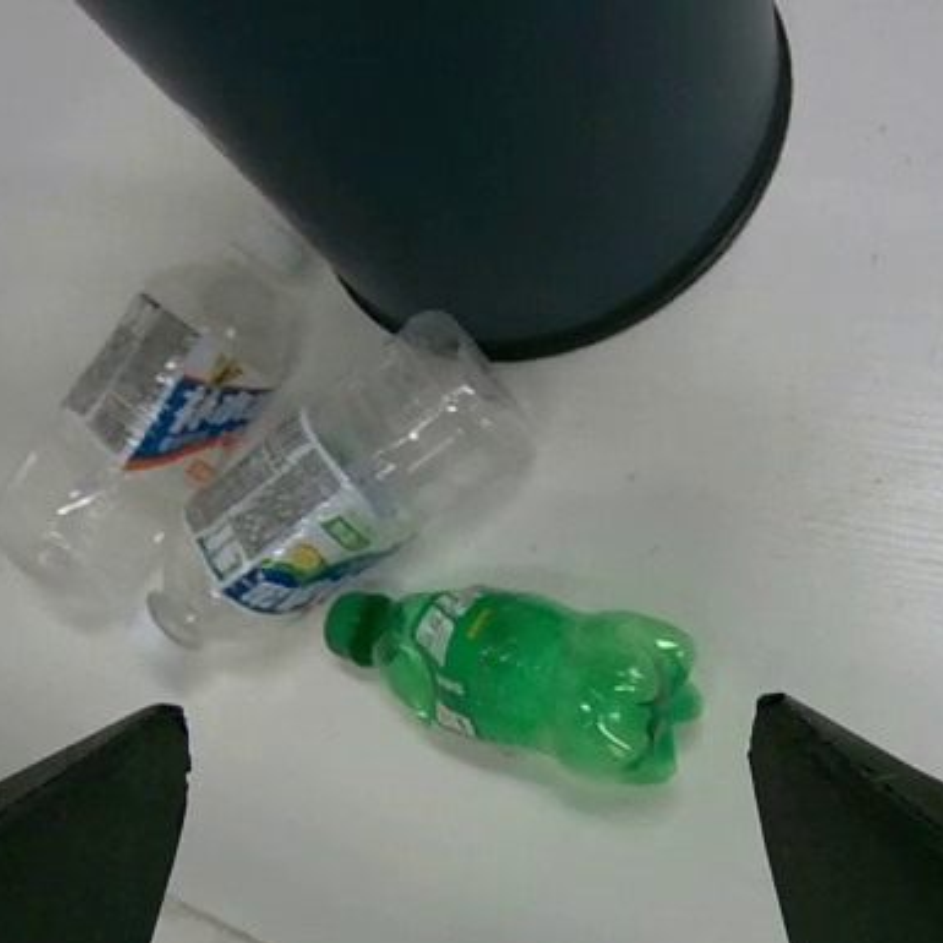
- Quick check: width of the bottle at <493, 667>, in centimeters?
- 5.5 cm.
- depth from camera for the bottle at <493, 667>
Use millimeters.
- 347 mm.
